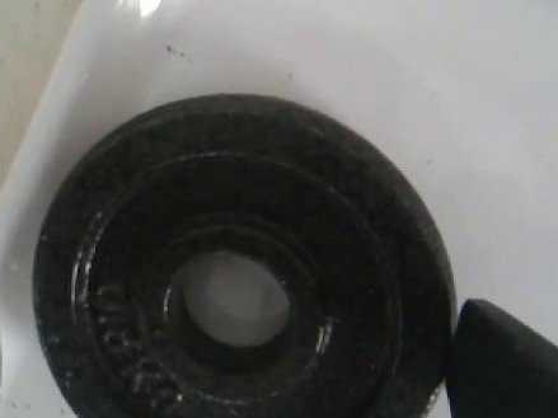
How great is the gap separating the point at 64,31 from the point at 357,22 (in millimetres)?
63

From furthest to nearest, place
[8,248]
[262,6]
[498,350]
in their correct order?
[8,248] > [262,6] > [498,350]

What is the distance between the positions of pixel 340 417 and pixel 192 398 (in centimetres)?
2.8

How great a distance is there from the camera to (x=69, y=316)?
0.119 meters

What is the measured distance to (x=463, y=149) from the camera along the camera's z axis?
0.424 feet

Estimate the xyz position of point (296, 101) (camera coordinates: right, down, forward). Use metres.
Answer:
(0.004, -0.023, 0.131)

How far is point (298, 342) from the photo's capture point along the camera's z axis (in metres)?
0.122

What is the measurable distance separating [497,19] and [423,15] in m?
0.013

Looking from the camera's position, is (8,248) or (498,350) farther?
(8,248)

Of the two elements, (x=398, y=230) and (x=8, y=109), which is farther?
(x=8, y=109)

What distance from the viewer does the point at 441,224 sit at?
13.4 centimetres

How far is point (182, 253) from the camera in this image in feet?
0.389

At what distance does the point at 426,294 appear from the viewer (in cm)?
11.7

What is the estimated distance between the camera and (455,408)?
0.123m

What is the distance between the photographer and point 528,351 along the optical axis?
3.97 inches

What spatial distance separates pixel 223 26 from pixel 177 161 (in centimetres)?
3.4

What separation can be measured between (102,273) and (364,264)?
0.161 ft

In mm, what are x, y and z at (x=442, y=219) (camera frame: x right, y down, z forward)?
(34, 2, 134)

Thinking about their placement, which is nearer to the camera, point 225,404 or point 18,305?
point 225,404

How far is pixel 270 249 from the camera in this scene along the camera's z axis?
11.7 cm

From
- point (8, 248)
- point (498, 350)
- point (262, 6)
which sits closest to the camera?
point (498, 350)

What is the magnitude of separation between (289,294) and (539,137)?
5.8 centimetres

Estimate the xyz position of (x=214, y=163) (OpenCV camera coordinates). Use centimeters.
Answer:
(-1.2, -0.8, 11.3)
